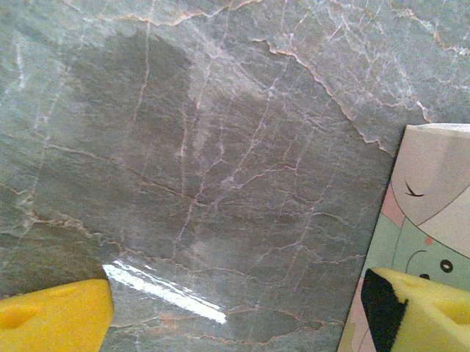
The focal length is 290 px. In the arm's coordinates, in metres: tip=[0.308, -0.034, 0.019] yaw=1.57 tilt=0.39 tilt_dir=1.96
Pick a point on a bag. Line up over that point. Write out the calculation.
Bag: at (433, 191)
Spot straight below the gripper: (224, 265)
Error right in the image ≈ 0.066 m
Error up in the image ≈ 0.026 m
Image right, in the arm's axes = (cos(yaw), sin(yaw)) = (cos(1.57), sin(1.57)) = (0.001, 1.000)
Image up, in the arm's axes = (-sin(yaw), cos(yaw)) = (-1.000, 0.001)
Move = error right × image right + error up × image up = 0.066 × (0.001, 1.000) + 0.026 × (-1.000, 0.001) = (-0.026, 0.066) m
Goal = tip + move = (0.308, -0.034) + (-0.026, 0.066) = (0.282, 0.032) m
Distance to move = √((-0.026)² + 0.066²) = 0.071 m
Lined up already (within 0.02 m)? 0.071 ≥ 0.02, so no
